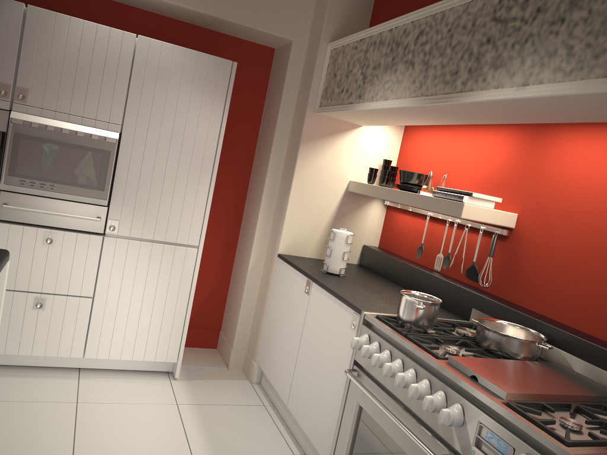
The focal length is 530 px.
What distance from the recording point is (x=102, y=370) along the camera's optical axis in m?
3.68

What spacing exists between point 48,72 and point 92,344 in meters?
1.75

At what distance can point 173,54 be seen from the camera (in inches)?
133

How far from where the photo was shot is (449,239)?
341 centimetres

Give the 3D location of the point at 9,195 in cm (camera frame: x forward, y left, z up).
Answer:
(318, 178, 18)

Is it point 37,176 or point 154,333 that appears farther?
point 154,333

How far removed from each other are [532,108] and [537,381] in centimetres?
107

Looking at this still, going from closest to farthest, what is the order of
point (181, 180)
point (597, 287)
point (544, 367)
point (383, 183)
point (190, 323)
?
point (544, 367) → point (597, 287) → point (181, 180) → point (383, 183) → point (190, 323)

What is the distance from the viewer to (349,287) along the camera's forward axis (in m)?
3.17

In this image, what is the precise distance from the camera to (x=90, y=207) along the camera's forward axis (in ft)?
11.0

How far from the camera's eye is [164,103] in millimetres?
3409

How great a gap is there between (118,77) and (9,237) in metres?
1.19

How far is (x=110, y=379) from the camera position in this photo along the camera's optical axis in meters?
3.57

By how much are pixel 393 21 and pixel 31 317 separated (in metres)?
2.85

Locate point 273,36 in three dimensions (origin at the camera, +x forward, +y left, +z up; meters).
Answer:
(3.96, 0.23, 1.42)

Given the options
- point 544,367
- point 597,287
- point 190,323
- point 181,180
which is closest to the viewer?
point 544,367

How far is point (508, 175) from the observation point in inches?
118

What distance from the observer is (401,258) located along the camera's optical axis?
3792 millimetres

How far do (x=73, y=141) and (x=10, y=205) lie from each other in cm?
53

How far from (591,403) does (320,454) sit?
146 cm

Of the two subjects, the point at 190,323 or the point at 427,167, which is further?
the point at 190,323

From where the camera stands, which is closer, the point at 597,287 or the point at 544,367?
the point at 544,367

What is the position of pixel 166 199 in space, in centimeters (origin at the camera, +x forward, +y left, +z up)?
(352, 92, 17)
